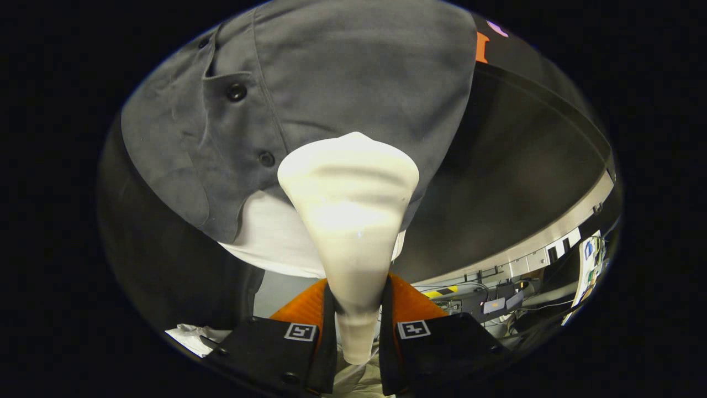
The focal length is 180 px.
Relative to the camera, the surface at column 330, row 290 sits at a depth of 11.6 centimeters.
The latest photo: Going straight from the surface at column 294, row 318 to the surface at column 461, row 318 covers 8.7 centimeters.
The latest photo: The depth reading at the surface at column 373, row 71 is 8.7 centimeters.
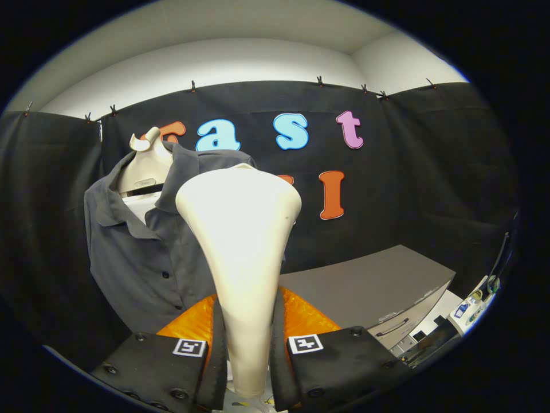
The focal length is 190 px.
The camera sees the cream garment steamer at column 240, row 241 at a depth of 11.3 centimeters.
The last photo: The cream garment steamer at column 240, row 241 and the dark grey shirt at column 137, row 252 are 33.1 centimeters apart.
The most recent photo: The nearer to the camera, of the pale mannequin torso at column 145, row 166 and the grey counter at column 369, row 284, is the pale mannequin torso.
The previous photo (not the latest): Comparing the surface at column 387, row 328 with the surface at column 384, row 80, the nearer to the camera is the surface at column 387, row 328.
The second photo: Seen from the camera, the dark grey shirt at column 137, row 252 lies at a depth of 30.0 centimeters.
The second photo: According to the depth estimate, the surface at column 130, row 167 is 31.0 centimeters from the camera.
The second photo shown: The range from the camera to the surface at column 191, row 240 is 33.1 centimeters.
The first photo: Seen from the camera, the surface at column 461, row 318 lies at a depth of 6.1 centimeters.
